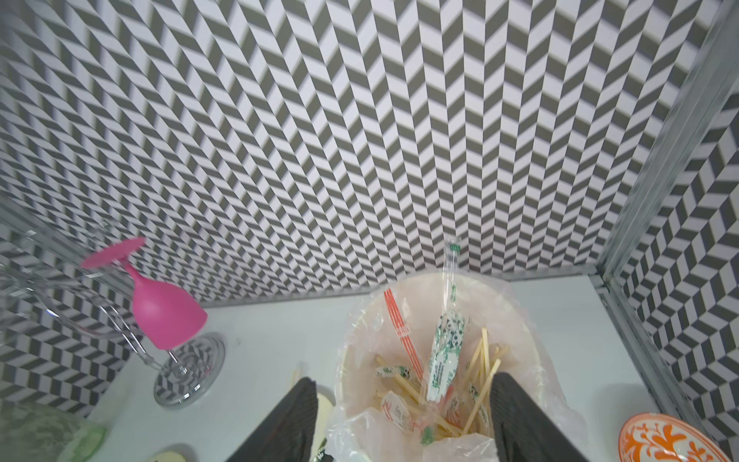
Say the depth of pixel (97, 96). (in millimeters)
355
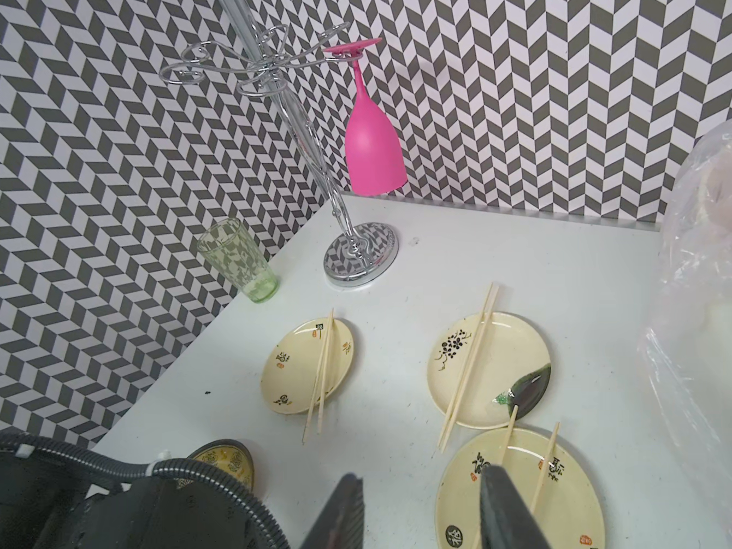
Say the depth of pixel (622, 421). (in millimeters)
357
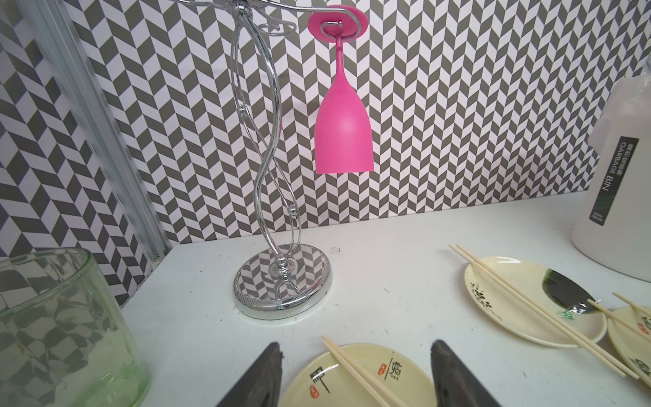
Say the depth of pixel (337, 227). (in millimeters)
508
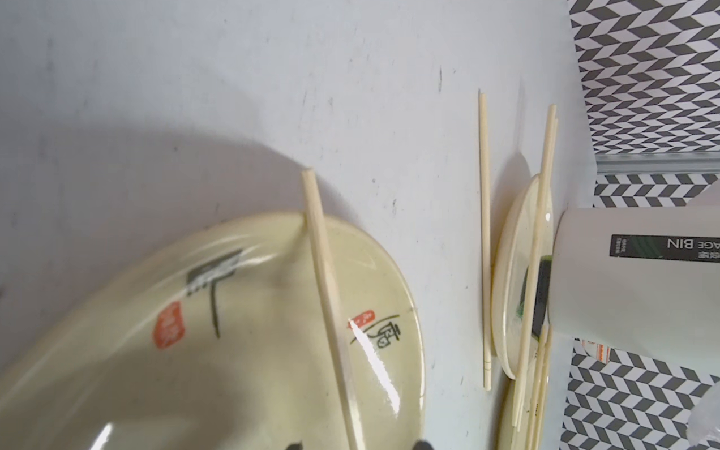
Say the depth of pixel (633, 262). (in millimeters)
430
